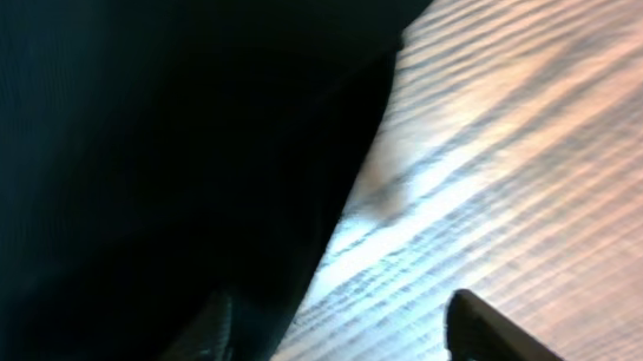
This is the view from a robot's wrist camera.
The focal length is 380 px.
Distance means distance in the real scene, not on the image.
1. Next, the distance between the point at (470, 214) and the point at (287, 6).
around 8.2 centimetres
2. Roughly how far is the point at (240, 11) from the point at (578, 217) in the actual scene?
around 12.3 centimetres
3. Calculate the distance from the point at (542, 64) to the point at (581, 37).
around 1.3 centimetres
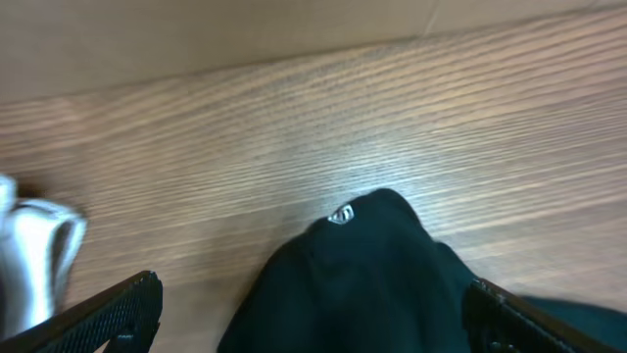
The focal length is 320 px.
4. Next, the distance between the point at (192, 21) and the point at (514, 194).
around 25.5 centimetres
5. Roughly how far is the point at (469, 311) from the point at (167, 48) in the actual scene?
around 23.7 centimetres
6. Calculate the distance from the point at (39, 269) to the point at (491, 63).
around 36.2 centimetres
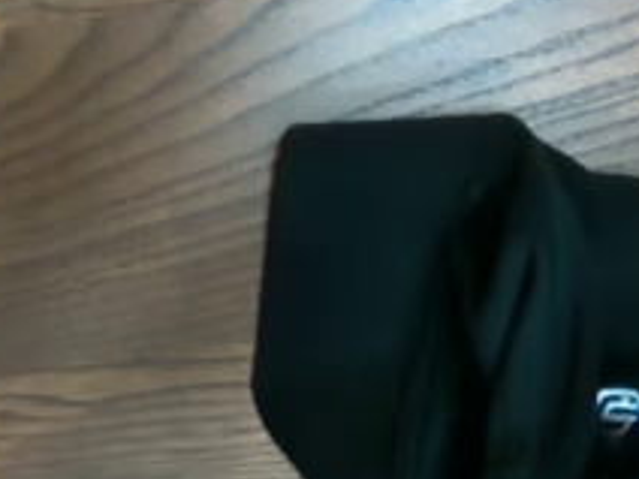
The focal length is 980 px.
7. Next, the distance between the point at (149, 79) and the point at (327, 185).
around 7.0 centimetres
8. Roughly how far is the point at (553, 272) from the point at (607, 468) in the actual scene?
around 5.5 centimetres
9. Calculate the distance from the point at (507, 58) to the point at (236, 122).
around 9.2 centimetres
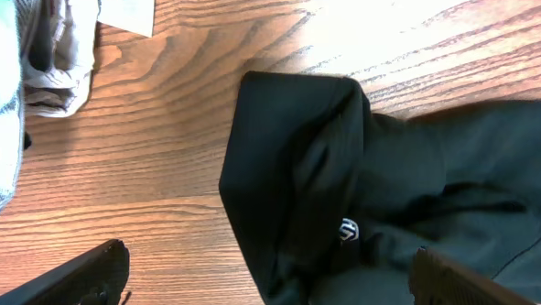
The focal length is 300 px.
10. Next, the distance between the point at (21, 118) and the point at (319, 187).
around 18.4 centimetres
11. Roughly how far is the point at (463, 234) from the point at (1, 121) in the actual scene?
around 29.3 centimetres
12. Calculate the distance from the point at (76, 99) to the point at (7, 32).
around 8.4 centimetres
